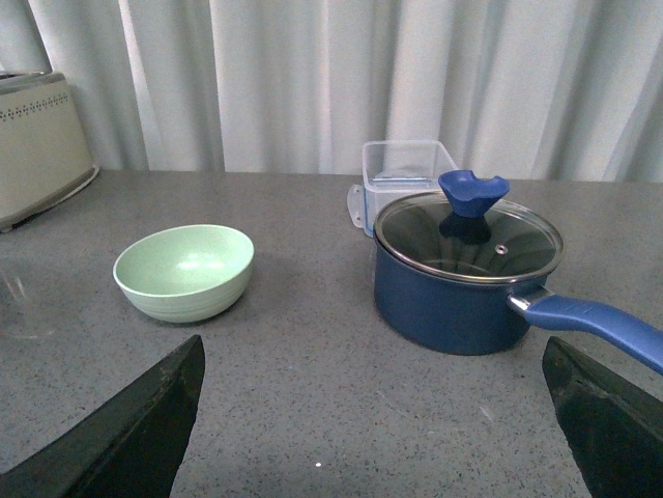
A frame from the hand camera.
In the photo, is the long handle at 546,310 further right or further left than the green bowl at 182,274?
right
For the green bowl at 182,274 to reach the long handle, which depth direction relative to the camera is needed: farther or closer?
closer
